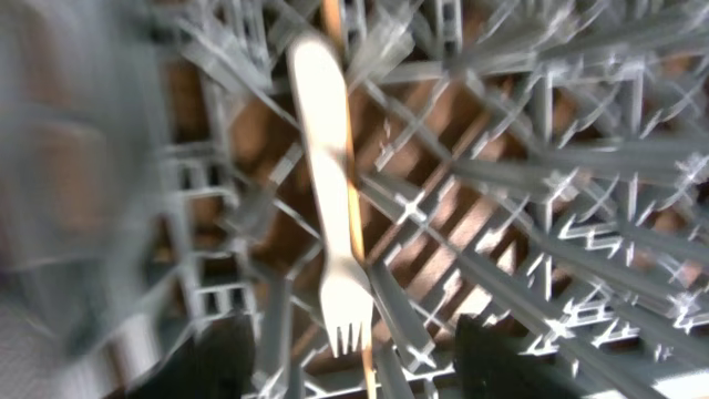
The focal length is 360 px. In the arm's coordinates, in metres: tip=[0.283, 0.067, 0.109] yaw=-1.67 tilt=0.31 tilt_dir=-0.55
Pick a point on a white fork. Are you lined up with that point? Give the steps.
White fork: pixel (329, 176)
Going straight down, the gripper lands at: (328, 244)
Gap right in the picture: about 0.001 m
Gap up in the picture: about 0.033 m
Picture right, in the arm's axes = (cos(yaw), sin(yaw)) = (cos(-1.67), sin(-1.67)) = (-0.099, -0.995)
Picture up, in the arm's axes = (-sin(yaw), cos(yaw)) = (0.995, -0.099)
Move = gap right * picture right + gap up * picture up = 0.001 * (-0.099, -0.995) + 0.033 * (0.995, -0.099) = (0.033, -0.004) m
Target = tip + move = (0.283, 0.067) + (0.033, -0.004) = (0.316, 0.063) m
Length of the move = sqrt(0.033^2 + (-0.004)^2) = 0.033 m
Lined up (within 0.02 m)? 0.033 >= 0.02, so no
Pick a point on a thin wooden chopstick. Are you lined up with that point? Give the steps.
Thin wooden chopstick: pixel (355, 238)
Going straight down, the gripper lands at: (328, 244)
Gap right in the picture: about 0.014 m
Gap up in the picture: about 0.002 m
Picture right, in the arm's axes = (cos(yaw), sin(yaw)) = (cos(-1.67), sin(-1.67)) = (-0.099, -0.995)
Picture up, in the arm's axes = (-sin(yaw), cos(yaw)) = (0.995, -0.099)
Move = gap right * picture right + gap up * picture up = 0.014 * (-0.099, -0.995) + 0.002 * (0.995, -0.099) = (0.001, -0.014) m
Target = tip + move = (0.283, 0.067) + (0.001, -0.014) = (0.284, 0.053) m
Length of the move = sqrt(0.001^2 + (-0.014)^2) = 0.014 m
Lined up (within 0.02 m)? 0.014 < 0.02, so yes
